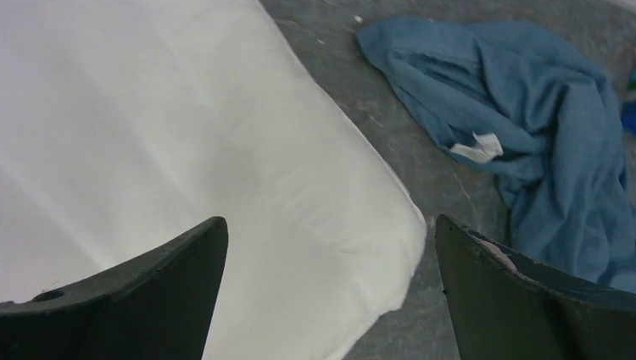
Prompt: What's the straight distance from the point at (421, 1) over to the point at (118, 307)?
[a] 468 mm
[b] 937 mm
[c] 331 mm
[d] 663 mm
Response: a

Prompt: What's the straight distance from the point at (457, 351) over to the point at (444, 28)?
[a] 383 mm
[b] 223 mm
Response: a

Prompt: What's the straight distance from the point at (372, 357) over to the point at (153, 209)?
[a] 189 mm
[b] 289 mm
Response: b

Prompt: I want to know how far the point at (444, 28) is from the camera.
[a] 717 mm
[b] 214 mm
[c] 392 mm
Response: c

